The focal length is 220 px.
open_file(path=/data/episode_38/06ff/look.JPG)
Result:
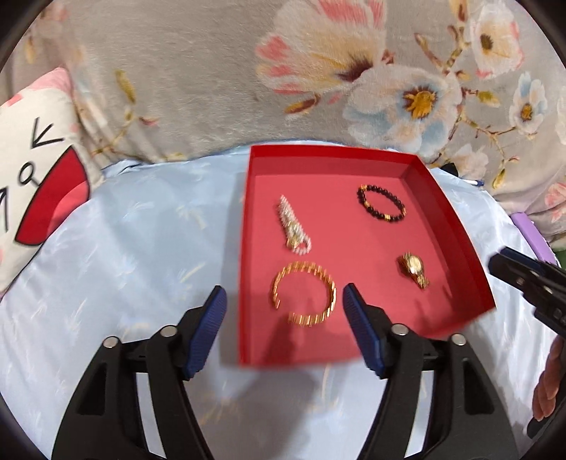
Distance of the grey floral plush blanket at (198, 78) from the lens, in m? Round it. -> 0.24
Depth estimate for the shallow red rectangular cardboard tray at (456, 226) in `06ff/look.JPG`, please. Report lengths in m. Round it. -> 0.20
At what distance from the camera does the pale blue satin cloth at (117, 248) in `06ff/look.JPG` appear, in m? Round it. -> 0.20
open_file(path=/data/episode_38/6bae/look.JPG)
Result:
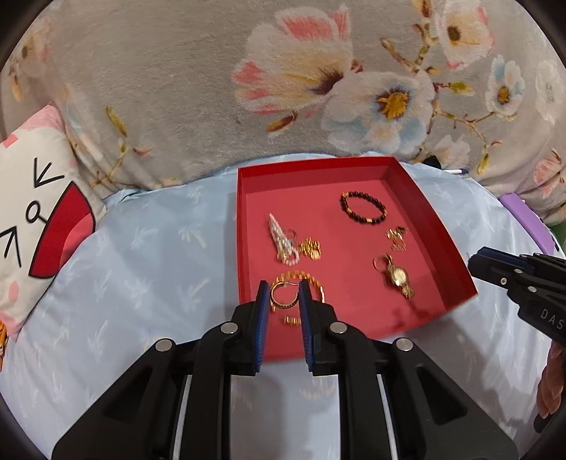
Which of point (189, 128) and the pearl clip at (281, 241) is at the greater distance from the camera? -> point (189, 128)
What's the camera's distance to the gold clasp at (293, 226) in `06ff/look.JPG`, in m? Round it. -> 0.22
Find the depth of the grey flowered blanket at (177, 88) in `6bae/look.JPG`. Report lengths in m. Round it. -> 0.25
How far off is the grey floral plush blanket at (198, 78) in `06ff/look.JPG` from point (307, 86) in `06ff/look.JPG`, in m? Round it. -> 0.16
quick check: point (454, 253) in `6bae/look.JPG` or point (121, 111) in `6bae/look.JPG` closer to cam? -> point (454, 253) in `6bae/look.JPG`
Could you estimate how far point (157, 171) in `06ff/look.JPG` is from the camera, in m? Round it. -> 0.31
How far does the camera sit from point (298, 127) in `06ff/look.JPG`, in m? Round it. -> 0.33
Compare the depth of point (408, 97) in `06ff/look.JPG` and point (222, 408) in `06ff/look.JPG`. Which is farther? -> point (408, 97) in `06ff/look.JPG`
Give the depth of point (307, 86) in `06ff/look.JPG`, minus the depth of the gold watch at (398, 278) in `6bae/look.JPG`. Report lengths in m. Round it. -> 0.05
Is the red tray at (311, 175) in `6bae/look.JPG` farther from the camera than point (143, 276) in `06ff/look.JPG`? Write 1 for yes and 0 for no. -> 1
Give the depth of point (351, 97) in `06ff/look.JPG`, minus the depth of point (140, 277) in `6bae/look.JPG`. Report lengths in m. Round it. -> 0.04
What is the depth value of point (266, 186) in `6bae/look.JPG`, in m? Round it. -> 0.32
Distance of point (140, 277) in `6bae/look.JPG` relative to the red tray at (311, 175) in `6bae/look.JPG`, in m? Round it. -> 0.28
